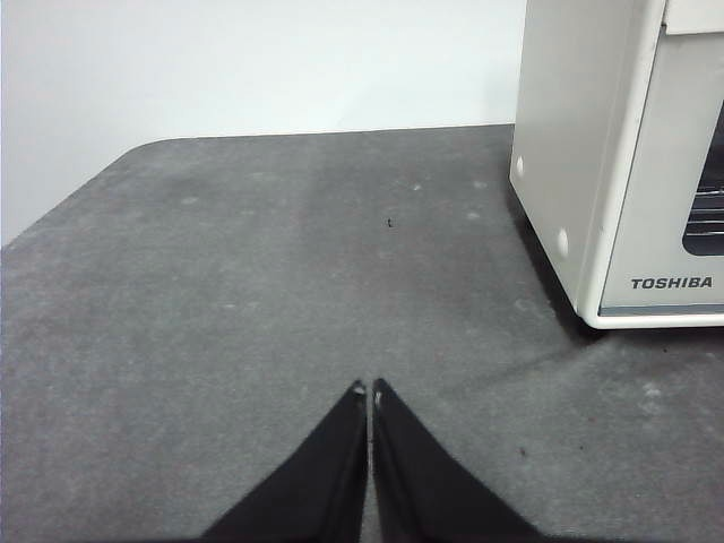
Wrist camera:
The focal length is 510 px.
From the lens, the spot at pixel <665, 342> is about 30.9 cm away.
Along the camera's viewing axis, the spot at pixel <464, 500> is 7.2 cm out.
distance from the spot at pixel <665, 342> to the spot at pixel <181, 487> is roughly 28.0 cm
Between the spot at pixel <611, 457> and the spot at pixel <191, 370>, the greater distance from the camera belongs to the spot at pixel <191, 370>.
